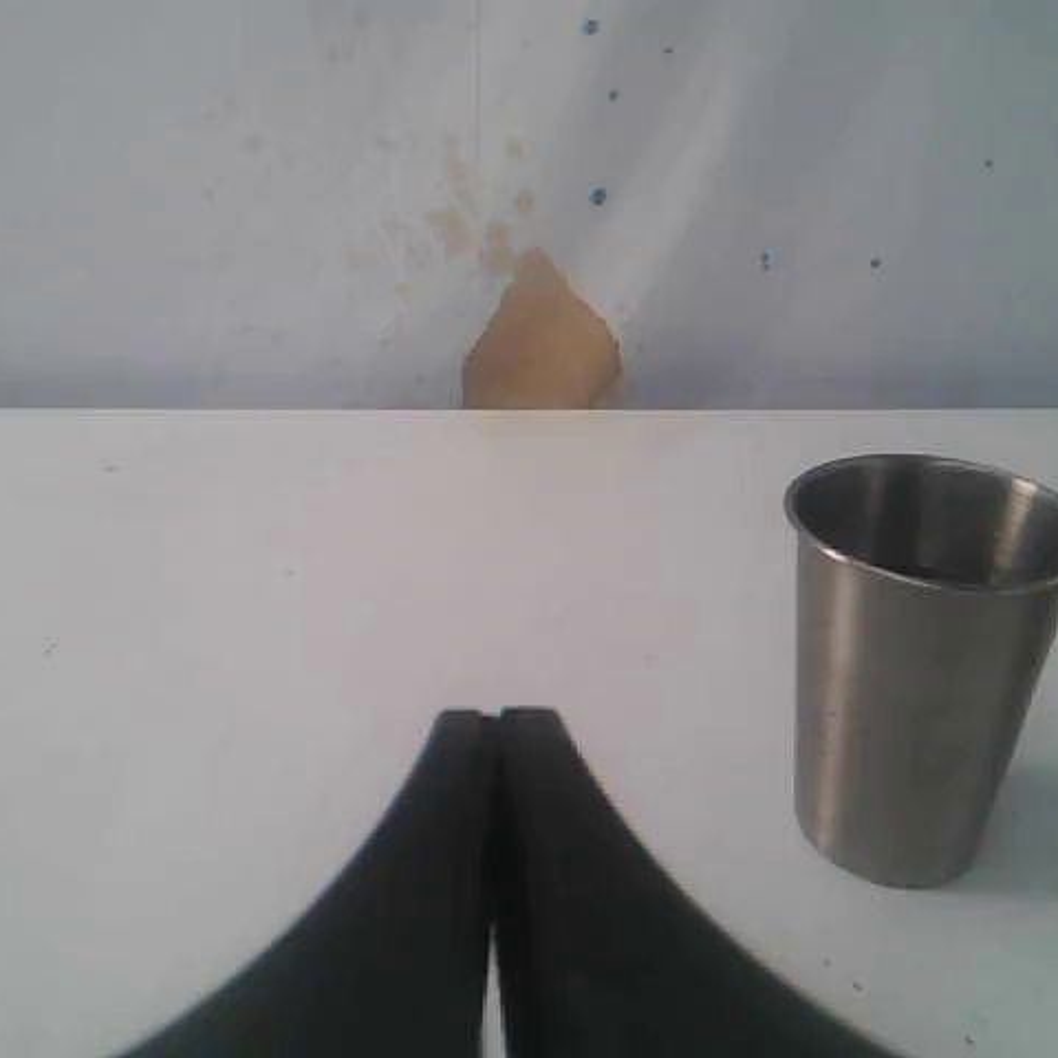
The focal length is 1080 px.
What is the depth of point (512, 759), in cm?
10.1
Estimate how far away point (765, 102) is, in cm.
68.6
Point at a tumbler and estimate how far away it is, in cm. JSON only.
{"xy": [931, 662], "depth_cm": 31.0}
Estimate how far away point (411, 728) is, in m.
0.437
